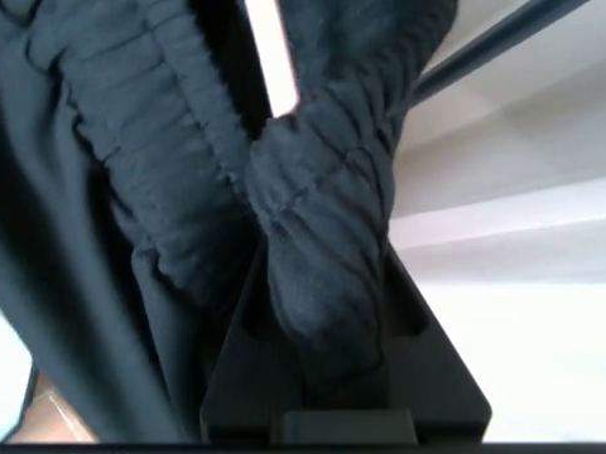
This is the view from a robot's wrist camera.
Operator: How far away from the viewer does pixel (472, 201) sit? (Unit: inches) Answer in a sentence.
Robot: Relative to the camera, pixel (472, 201) sits at a depth of 28.8 inches.
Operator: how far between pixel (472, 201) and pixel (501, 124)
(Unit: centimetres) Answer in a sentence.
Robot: distance from pixel (472, 201) to pixel (501, 124) is roughly 17.0 centimetres
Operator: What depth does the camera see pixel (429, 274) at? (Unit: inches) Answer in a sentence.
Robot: The distance between the lens and pixel (429, 274) is 38.1 inches.
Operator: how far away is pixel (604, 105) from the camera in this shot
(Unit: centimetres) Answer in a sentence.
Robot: Pixel (604, 105) lies at roughly 47.4 centimetres from the camera.
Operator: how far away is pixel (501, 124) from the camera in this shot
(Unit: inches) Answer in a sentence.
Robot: The range from the camera to pixel (501, 124) is 23.5 inches.
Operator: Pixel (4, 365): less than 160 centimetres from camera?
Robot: Yep.
